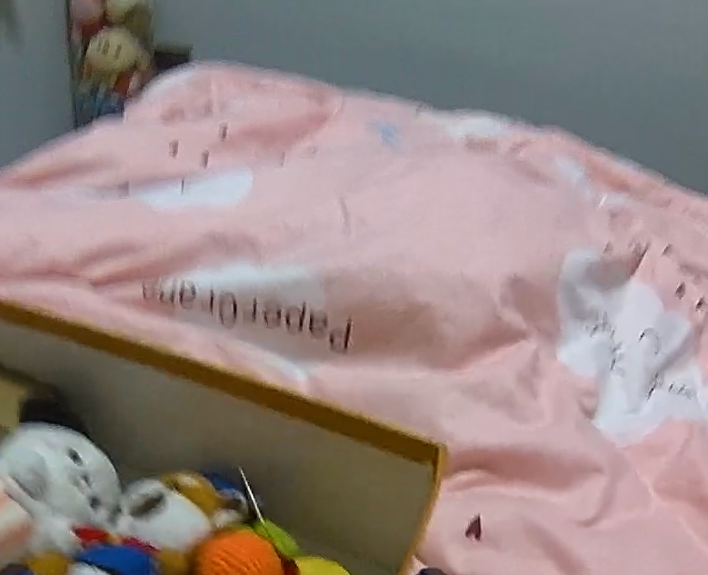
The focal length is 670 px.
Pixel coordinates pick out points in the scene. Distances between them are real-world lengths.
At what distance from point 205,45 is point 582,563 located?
197.5 centimetres

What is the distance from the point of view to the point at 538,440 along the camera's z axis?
433 millimetres

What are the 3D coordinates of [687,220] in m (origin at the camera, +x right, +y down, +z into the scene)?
(0.455, -0.108, 0.851)

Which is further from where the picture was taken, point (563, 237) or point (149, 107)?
point (149, 107)

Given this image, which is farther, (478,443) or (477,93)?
(477,93)

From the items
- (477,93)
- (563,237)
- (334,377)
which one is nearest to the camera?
(334,377)

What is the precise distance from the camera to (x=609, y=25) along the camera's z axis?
1664 millimetres

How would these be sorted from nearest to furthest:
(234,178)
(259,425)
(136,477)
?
(259,425)
(136,477)
(234,178)

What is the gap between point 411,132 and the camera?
93.1 cm

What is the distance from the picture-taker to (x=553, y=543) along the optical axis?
0.36 m

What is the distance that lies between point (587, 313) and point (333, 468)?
308mm

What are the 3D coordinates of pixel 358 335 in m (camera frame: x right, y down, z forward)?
(0.003, 0.035, 0.505)

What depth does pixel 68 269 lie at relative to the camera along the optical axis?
21.38 inches

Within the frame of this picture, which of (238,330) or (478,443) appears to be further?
(238,330)

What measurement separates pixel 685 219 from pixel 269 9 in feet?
4.74

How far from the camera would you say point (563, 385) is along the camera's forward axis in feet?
1.60

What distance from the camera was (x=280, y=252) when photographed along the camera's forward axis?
0.55 meters

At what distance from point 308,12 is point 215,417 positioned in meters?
1.77

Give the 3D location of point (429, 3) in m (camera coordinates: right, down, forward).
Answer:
(0.233, -0.794, 1.785)

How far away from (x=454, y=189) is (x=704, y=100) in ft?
4.79

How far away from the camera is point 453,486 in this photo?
412mm

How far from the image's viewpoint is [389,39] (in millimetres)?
1864

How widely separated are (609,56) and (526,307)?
1.47 metres
